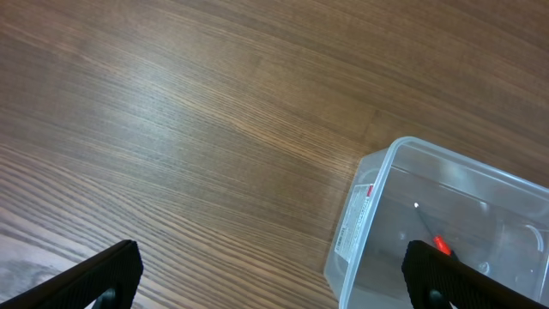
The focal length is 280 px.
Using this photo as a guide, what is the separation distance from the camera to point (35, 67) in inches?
12.94

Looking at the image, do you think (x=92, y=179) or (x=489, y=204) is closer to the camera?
(x=92, y=179)

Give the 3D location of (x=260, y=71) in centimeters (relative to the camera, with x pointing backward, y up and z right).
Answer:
(-35.7, 10.7, -1.9)

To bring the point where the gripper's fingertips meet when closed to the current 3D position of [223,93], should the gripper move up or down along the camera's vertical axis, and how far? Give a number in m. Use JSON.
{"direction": "up", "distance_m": 0.112}

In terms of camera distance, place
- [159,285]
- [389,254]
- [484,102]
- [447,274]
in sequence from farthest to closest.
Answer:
[484,102] > [389,254] > [159,285] > [447,274]

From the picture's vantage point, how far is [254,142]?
347mm

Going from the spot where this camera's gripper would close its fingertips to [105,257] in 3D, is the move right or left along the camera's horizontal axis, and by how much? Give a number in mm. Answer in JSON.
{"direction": "left", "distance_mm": 46}

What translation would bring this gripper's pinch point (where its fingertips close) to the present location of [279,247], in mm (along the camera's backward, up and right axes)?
(-243, -78, 6)

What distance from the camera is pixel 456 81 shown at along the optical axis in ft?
1.26

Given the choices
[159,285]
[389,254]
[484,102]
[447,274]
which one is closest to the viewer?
[447,274]

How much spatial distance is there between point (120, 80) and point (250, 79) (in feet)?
0.52

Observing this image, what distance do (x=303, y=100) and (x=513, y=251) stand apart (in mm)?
347

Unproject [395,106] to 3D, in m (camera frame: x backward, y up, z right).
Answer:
(-0.371, 0.066, 0.161)

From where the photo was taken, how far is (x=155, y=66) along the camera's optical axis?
343 millimetres

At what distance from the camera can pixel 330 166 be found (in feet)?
1.16

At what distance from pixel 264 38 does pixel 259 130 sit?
0.12 meters

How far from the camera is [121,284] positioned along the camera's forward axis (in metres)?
0.08

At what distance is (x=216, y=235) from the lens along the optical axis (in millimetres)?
332

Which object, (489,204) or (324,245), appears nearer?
(324,245)

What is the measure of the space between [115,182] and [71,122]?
0.291ft

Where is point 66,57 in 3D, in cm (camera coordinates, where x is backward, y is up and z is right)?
(-33.3, 11.9, -25.3)

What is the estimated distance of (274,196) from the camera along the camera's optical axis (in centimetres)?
34.3

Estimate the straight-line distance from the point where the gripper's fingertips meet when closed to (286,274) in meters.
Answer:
0.27

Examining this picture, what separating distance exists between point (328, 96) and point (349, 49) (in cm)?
7.3

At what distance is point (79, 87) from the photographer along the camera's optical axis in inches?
13.05

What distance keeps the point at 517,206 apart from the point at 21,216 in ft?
2.04

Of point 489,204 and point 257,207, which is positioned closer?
point 257,207
